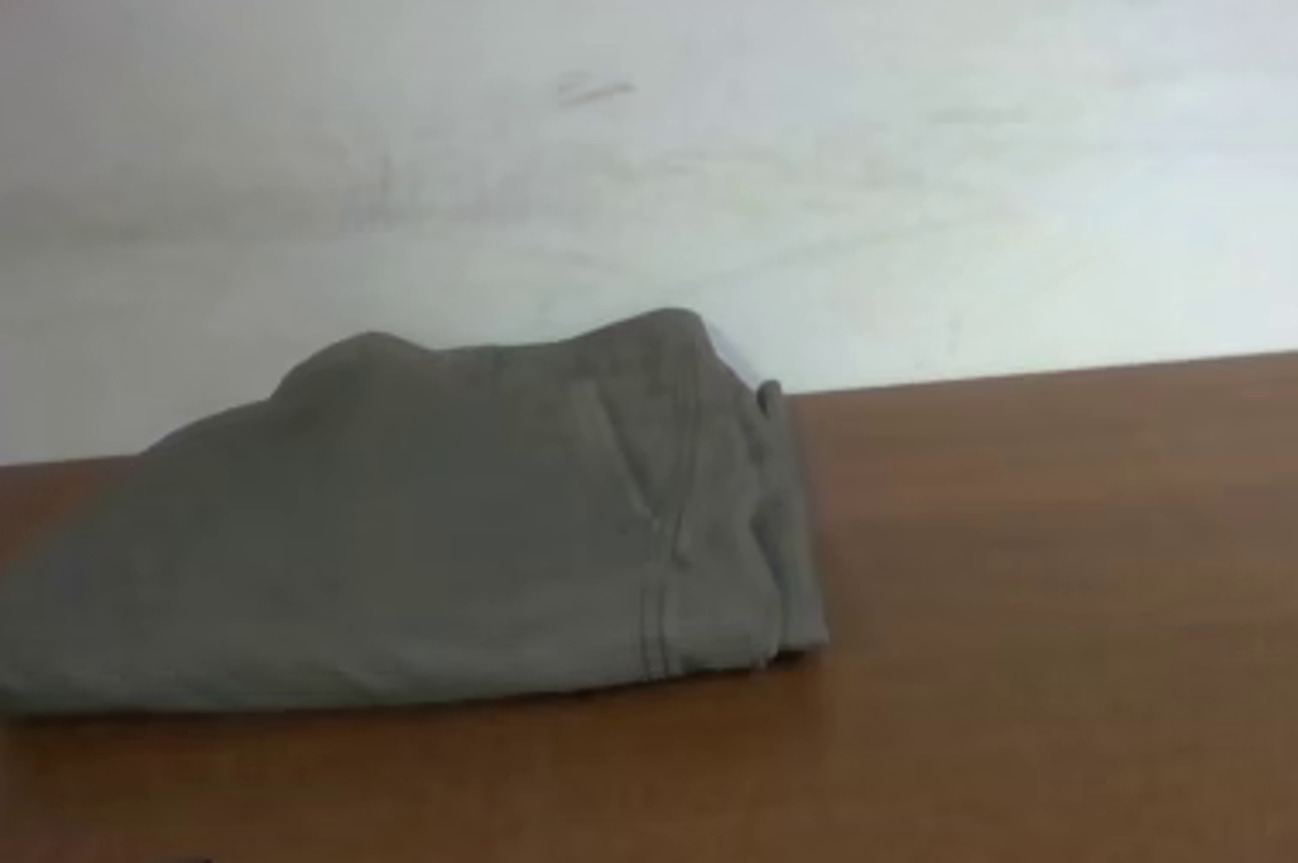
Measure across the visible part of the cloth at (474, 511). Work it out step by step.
Physical size ≈ 31.5 cm
Edge pixels: (37, 544), (803, 488)
Size in the image = √((803 - 37)² + (544 - 488)²) = 768 px
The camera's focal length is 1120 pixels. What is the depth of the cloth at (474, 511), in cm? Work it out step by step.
Distance = focal length × physical size / size in the image = 1120 × 31.5 / 768 = 45.9 cm
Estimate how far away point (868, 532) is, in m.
0.496
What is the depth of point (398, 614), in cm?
41.6
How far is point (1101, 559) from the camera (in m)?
0.469
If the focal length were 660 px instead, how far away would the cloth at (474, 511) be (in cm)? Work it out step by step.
Distance = focal length × physical size / size in the image = 660 × 31.5 / 768 = 27.1 cm
